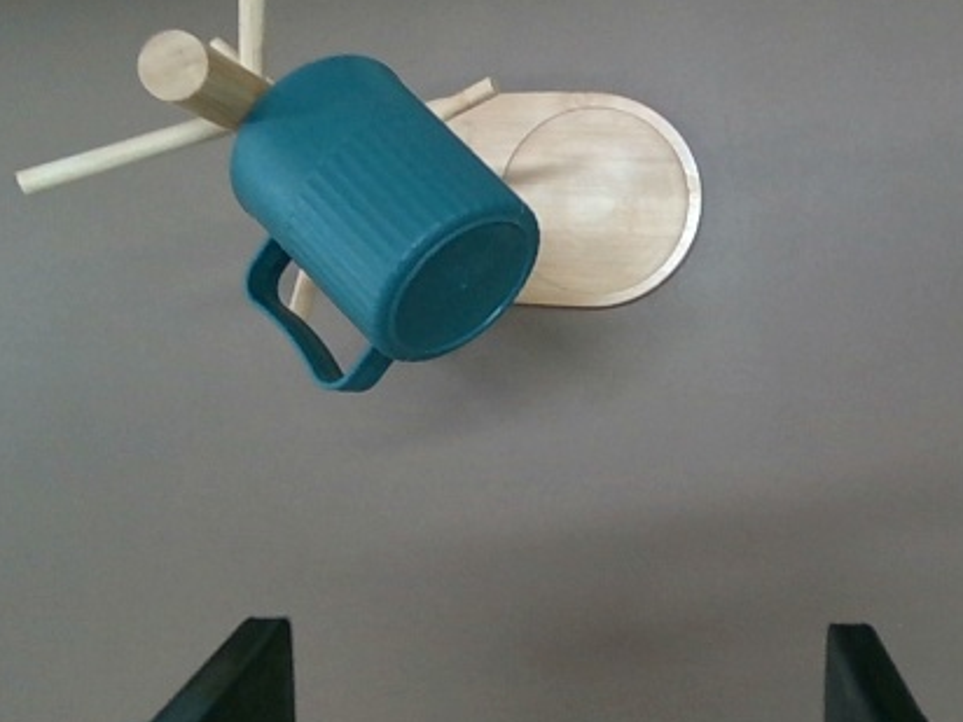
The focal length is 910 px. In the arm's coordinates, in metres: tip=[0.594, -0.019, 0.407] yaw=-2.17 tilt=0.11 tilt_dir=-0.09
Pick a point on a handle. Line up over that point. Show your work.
Handle: pixel (365, 379)
Where the gripper would land: (641, 401)
Offset right in the picture ~ -0.100 m
Offset up in the picture ~ 0.033 m
Picture right, in the arm's axes = (cos(yaw), sin(yaw)) = (cos(-2.17), sin(-2.17)) = (-0.564, -0.826)
Picture up, in the arm's axes = (-sin(yaw), cos(yaw)) = (0.826, -0.564)
Move = offset right * picture right + offset up * picture up = -0.100 * (-0.564, -0.826) + 0.033 * (0.826, -0.564) = (0.084, 0.064) m
Target = tip + move = (0.594, -0.019) + (0.084, 0.064) = (0.678, 0.045) m
Distance to move = sqrt(0.084**2 + 0.064**2) = 0.106 m
Lined up before moving (within 0.02 m)? 0.106 >= 0.02, so no
